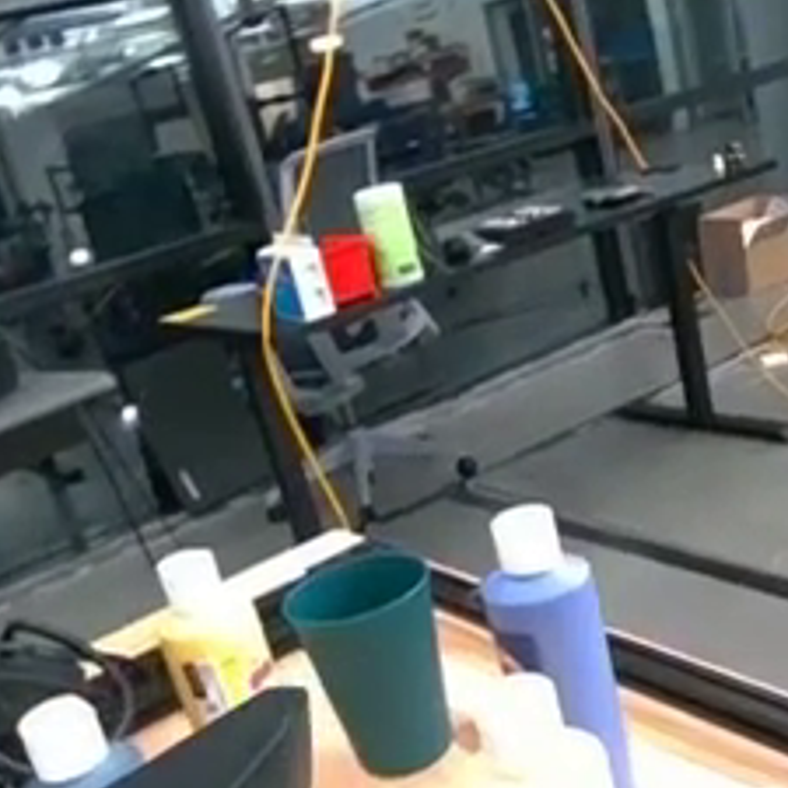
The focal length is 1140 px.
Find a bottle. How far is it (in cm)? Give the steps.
Location: (215, 632)
Opposite edges: (164, 649), (255, 612)
Apparent size = sqrt((255 - 164)^2 + (649 - 612)^2) = 98 px
Actual size ≈ 4.7 cm
Distance from the camera = focal length * actual size / apparent size = 1140 * 4.7 / 98 = 54.7 cm
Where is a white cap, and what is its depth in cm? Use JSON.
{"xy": [64, 740], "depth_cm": 42.7}
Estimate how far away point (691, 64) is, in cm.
501.2
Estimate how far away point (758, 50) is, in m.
5.17
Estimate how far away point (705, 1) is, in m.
4.99
